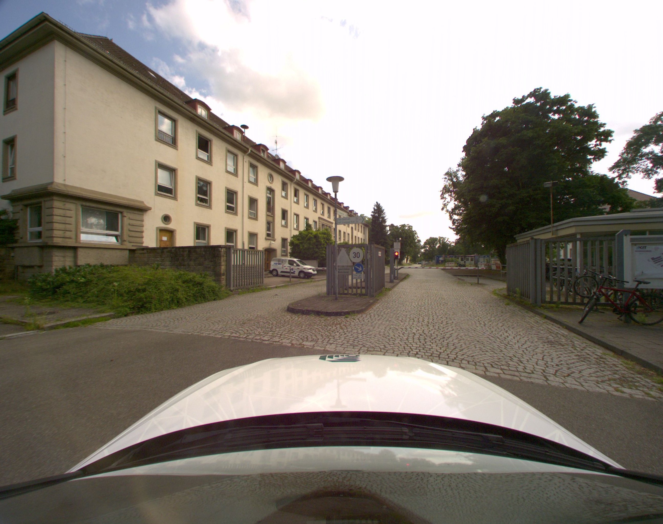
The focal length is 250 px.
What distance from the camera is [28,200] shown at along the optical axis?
12377 millimetres

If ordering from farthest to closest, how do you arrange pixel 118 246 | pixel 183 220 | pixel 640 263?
1. pixel 183 220
2. pixel 118 246
3. pixel 640 263

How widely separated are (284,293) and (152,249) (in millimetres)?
8314

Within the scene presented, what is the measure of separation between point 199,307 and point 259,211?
18.2m

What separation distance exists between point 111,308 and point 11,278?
33.1 ft

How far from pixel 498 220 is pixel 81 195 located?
31953 mm

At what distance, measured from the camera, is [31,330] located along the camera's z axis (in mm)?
6184

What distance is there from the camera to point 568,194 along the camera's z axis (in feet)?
78.4

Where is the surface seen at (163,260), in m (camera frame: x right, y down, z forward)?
(-9.53, 0.00, 13.68)

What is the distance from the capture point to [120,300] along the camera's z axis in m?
8.14

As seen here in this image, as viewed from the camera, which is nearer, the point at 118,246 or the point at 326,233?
the point at 118,246

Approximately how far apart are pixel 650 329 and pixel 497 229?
27.3 metres

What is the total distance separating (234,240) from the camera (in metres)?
22.6

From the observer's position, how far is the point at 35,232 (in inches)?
494

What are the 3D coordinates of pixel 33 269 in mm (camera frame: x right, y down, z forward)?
(-14758, 407, 12099)

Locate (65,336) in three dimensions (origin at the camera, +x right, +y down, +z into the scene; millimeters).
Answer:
(-6081, 1679, 5581)

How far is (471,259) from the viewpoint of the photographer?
66.5 metres

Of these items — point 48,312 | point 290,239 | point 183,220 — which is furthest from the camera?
point 290,239

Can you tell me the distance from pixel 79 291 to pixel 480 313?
549 inches

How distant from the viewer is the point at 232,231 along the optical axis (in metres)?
22.4

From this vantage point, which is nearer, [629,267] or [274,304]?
[629,267]

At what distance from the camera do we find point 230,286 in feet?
41.5

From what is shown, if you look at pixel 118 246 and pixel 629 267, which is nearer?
pixel 629 267
